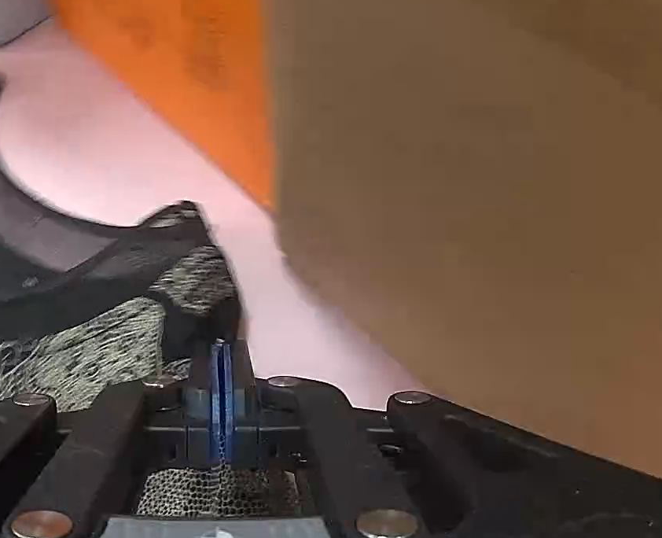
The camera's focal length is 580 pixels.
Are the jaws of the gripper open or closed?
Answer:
The jaws of the gripper are closed or very nearly closed.
Tell me which of the spot at pixel [278, 320] and the spot at pixel [123, 160] sits nearer to the lens. Answer in a sentence.
Answer:
The spot at pixel [278, 320] is nearer.
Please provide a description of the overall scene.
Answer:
A black robotic gripper is positioned over a pale pinkish surface, with a dark garment bearing light patterned areas at the left. A large brown surface resembling cardboard fills much of the right side, and a bright orange item is visible near the top.
What distance separates the neckline near [23, 201] from the camera? A rough figure will do. Answer in a sentence.
Answer:
I'd say 18 centimeters.
Distance of the spot at pixel [240, 222] relative to the neckline near [23, 201]? A rough figure will do. Answer in a sentence.
Answer:
It's about 8 centimeters.
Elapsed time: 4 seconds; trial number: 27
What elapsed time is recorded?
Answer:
4 seconds
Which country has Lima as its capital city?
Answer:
Lima is the capital city of Peru.
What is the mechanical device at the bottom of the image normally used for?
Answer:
Gripping and moving objects
